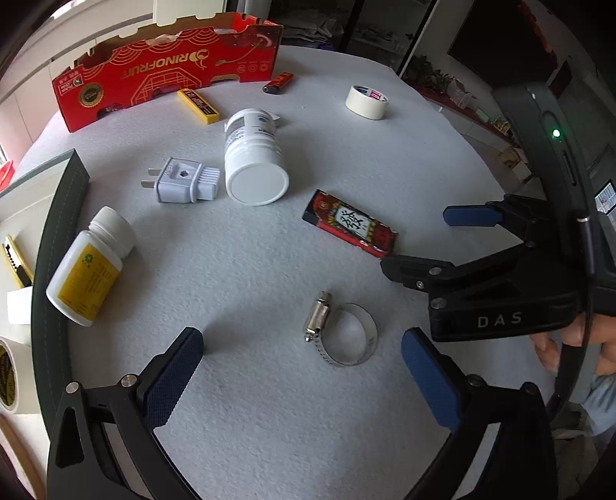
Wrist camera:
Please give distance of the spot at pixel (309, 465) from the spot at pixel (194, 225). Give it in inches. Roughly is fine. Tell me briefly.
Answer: I get 6 in.
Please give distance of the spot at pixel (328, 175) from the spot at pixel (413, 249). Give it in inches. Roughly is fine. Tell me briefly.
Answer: I get 4 in.
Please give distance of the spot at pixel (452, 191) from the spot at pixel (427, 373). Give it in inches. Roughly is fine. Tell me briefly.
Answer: I get 9 in.
